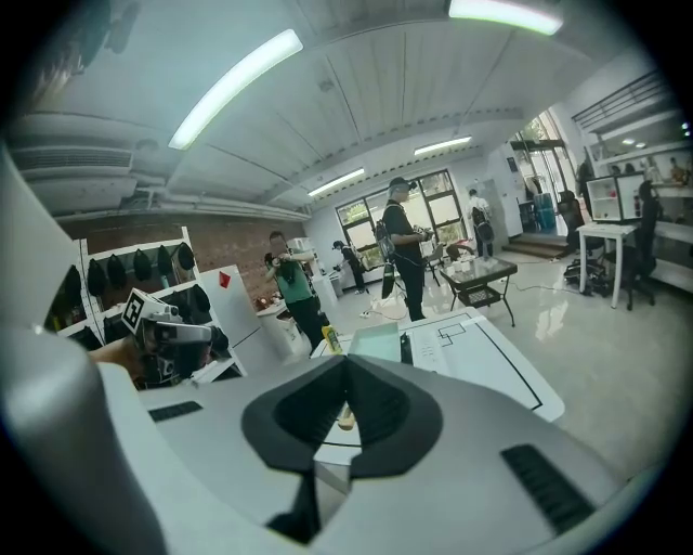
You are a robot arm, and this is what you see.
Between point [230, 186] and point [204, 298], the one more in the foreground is point [204, 298].
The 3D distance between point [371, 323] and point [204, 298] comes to 2.13 metres.
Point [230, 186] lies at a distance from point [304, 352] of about 2.90 metres.
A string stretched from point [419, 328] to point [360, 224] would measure 4.03 metres.
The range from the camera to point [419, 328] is 0.65 metres.
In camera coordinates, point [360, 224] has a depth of 4.35 metres.
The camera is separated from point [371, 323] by 2.43 metres.
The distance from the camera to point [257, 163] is 1.92 metres.
